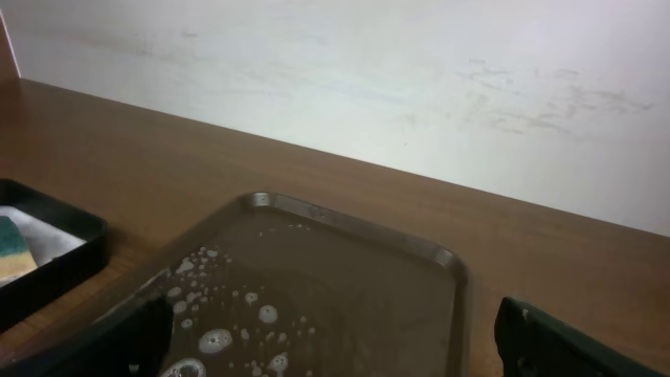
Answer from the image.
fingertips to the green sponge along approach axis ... 16.9 cm
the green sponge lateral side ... Left
